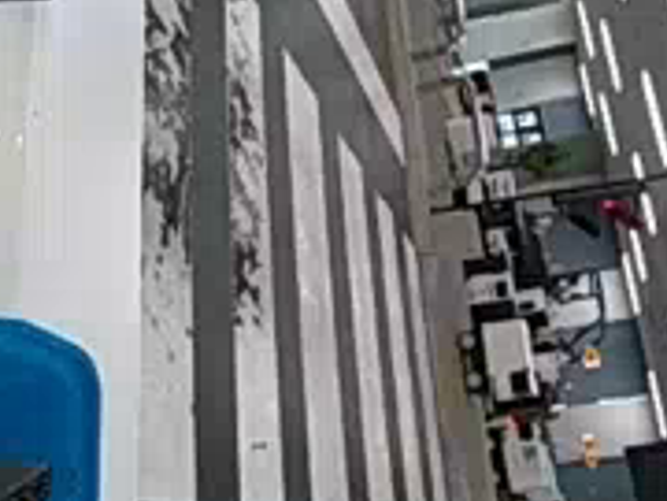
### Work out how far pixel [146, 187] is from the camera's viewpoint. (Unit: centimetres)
236.5 cm

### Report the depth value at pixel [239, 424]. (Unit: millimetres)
2714 mm

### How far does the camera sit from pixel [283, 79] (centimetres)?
395.2 cm

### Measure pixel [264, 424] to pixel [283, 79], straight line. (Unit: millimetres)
1789 mm

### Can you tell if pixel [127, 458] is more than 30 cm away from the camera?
Yep

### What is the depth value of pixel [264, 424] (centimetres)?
293.3 cm

